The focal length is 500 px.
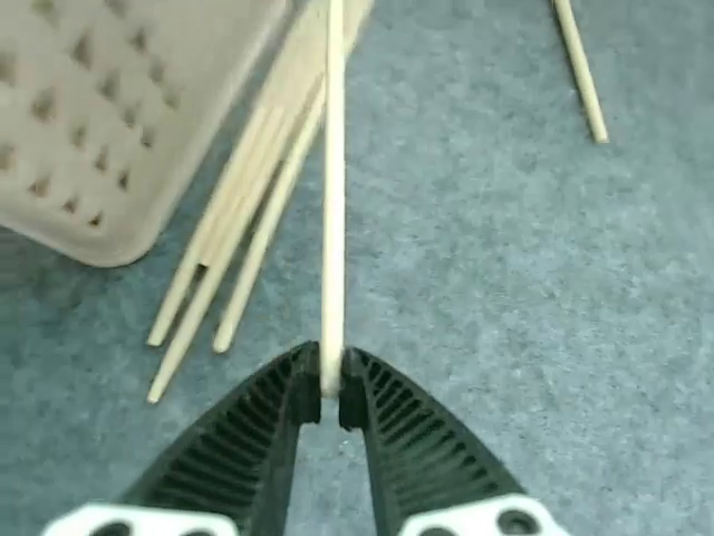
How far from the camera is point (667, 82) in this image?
226 mm

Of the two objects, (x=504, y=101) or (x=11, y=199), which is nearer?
(x=11, y=199)

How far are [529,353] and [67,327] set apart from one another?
0.17 meters

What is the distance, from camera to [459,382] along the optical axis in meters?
0.19

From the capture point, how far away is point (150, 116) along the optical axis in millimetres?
171

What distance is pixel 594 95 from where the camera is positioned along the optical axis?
0.22m

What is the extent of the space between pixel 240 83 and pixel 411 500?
0.19 metres

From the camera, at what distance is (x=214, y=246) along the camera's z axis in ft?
0.64

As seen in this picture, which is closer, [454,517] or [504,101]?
[454,517]

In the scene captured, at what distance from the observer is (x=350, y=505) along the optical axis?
17.7cm

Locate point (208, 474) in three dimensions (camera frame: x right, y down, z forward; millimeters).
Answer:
(-27, 35, 85)

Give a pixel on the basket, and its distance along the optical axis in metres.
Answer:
(102, 112), 0.149 metres

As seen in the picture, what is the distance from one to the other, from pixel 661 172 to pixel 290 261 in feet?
0.52

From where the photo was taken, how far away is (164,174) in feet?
0.62

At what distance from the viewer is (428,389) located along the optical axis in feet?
0.61

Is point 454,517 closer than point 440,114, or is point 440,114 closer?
point 454,517

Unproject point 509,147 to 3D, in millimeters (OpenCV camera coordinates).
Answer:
(59, -51, 214)

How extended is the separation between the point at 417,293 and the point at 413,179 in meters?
0.05
